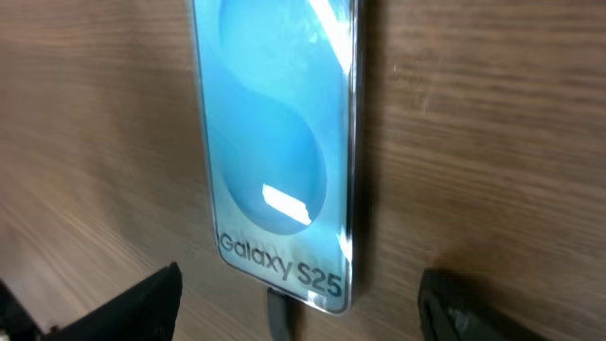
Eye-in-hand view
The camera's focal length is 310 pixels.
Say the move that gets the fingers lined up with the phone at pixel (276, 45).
8 mm left and 66 mm up, then it's aligned.
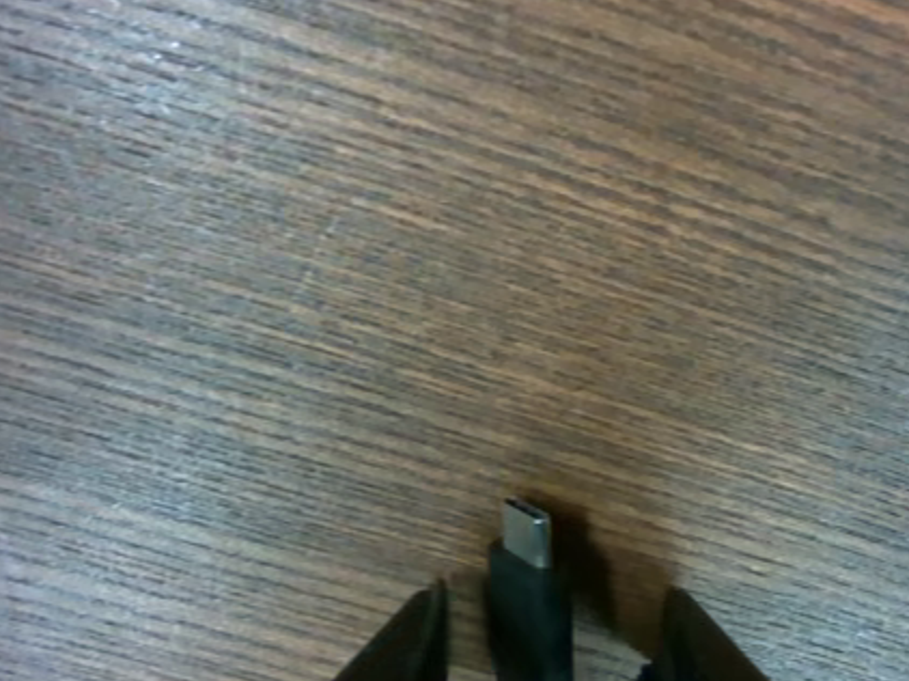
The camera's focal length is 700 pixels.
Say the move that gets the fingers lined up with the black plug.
4 mm left and 7 mm up, then it's aligned.
